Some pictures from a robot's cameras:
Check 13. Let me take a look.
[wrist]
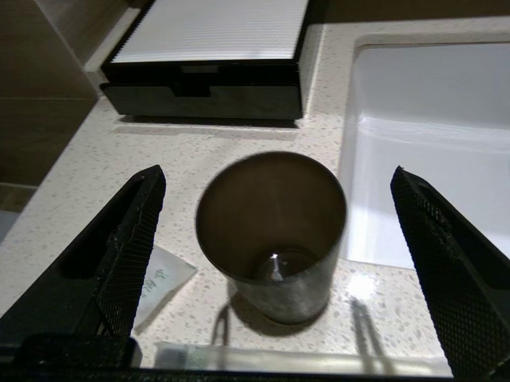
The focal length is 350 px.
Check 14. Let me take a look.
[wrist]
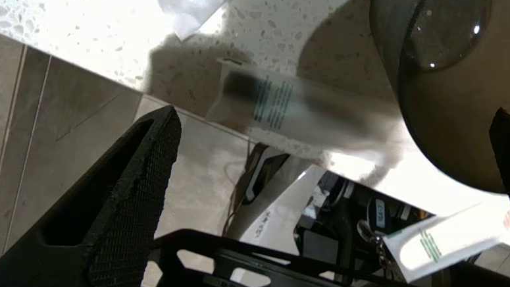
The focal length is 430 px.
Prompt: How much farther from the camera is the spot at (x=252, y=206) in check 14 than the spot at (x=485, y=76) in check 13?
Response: 604 millimetres

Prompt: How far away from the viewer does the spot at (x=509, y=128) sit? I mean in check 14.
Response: 114 millimetres

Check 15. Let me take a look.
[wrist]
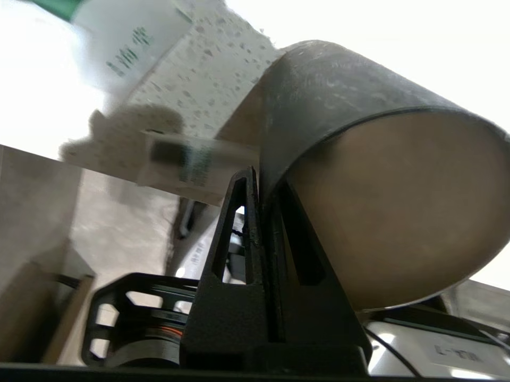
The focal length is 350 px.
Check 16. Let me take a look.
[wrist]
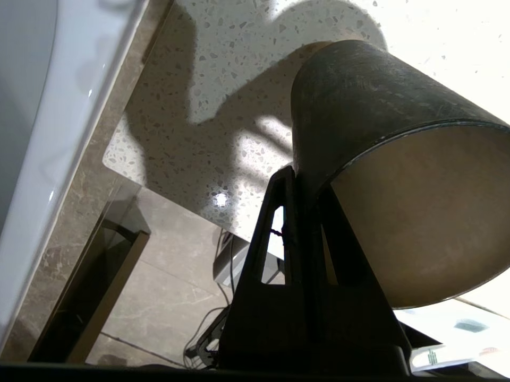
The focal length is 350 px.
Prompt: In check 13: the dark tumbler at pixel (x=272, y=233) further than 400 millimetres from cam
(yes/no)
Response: no

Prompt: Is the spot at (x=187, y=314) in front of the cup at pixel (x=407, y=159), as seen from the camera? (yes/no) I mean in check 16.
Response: no

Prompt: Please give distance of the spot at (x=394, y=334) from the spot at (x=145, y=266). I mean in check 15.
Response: 1006 millimetres

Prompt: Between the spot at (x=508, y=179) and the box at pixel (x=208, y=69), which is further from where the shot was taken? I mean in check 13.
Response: the spot at (x=508, y=179)

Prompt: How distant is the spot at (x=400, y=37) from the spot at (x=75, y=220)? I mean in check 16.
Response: 583 millimetres

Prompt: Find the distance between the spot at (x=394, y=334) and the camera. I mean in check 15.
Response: 416 millimetres

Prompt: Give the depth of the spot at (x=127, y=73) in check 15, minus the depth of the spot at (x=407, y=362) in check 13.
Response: -51 millimetres

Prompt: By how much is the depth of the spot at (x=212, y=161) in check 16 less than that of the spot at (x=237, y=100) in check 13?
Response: 87 millimetres

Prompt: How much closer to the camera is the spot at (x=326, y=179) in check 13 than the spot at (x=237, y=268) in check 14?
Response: 177 millimetres

